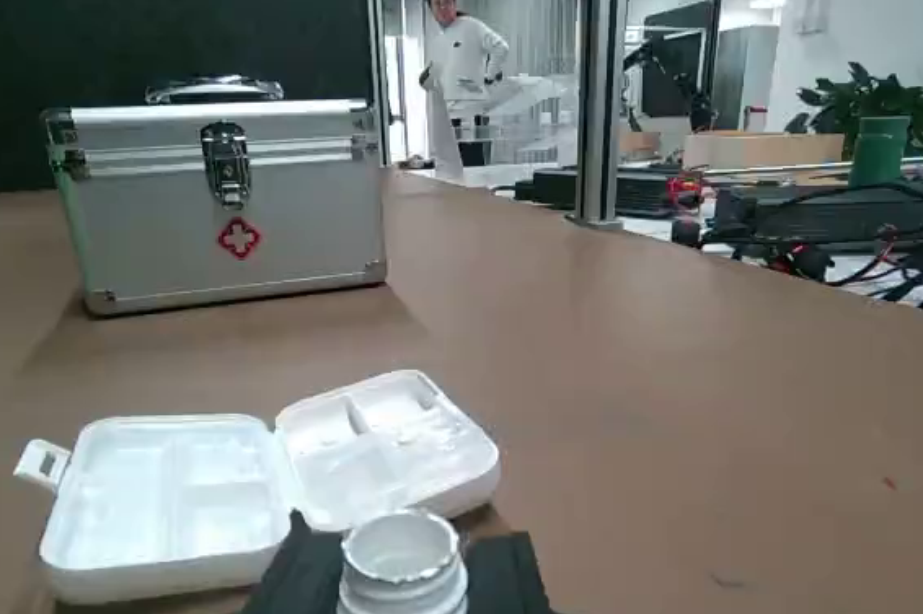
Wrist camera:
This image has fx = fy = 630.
For the silver first-aid case, the width is fifteen centimetres.
The distance between the camera and the medicine box comes out to twenty-five centimetres.
The longest measurement of the silver first-aid case is around twenty-four centimetres.
Between the potted plant and the silver first-aid case, the one more in the foreground is the silver first-aid case.
